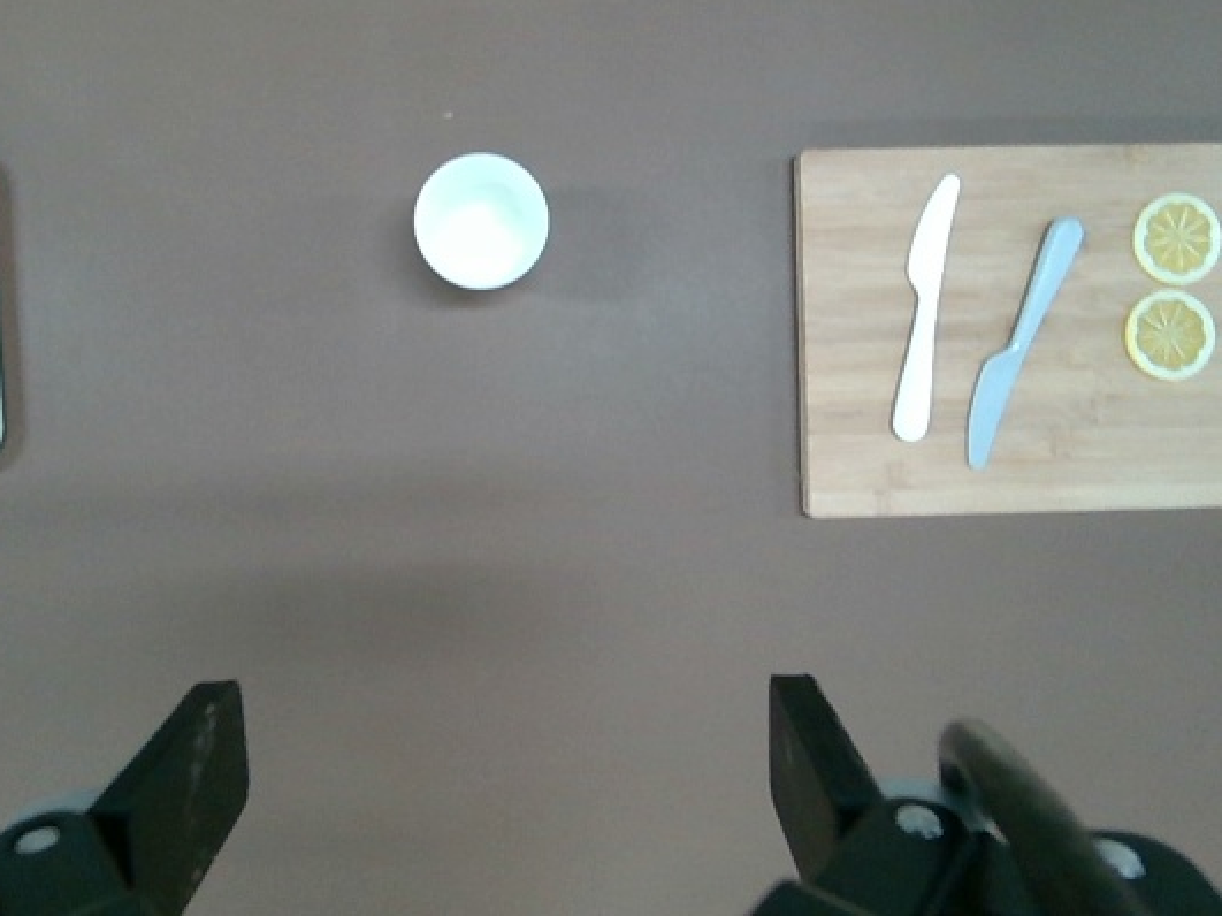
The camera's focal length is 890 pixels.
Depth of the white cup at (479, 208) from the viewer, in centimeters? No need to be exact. 55 centimeters from the camera.
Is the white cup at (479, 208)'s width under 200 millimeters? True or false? True.
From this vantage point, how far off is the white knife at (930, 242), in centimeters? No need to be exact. That's 57 centimeters.
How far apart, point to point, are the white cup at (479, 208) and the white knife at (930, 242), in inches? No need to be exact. Estimated: 11 inches.
